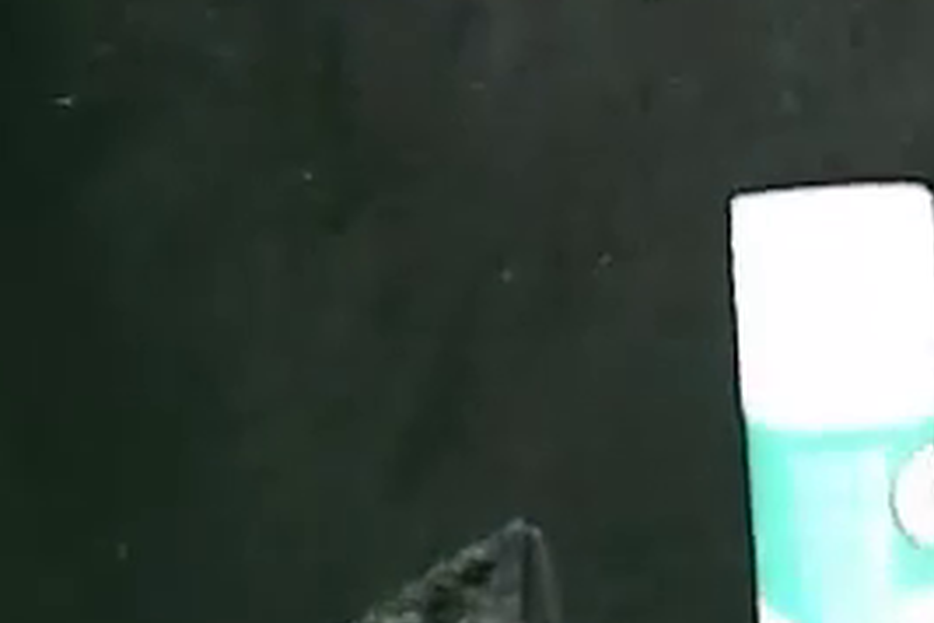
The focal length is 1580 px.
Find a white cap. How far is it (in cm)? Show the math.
Position in the image: (837, 264)
Edge pixels: (830, 185), (847, 426)
Size in pixels = sqrt((847 - 830)**2 + (426 - 185)**2) = 242 px
Physical size ~ 2.3 cm
Depth = focal length * physical size / size in pixels = 1580 * 2.3 / 242 = 15.0 cm
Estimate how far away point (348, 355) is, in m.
0.168
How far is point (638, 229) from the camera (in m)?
0.166
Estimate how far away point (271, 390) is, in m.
0.169
